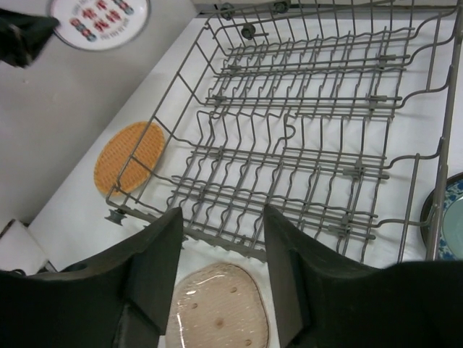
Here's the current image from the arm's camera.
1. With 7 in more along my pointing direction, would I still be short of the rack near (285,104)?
yep
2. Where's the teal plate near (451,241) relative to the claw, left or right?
right
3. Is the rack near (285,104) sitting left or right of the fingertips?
right
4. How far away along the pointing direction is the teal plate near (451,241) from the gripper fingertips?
61 mm
